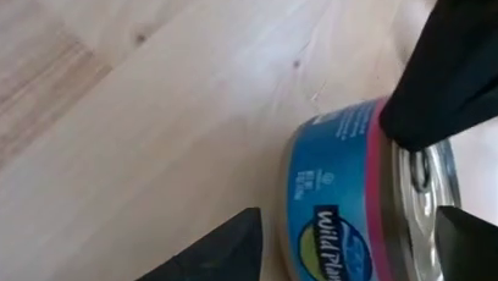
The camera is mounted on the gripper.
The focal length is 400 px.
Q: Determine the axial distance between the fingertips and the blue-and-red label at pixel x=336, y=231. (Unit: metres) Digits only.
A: 0.010
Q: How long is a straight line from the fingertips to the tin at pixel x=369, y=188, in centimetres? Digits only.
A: 1.4
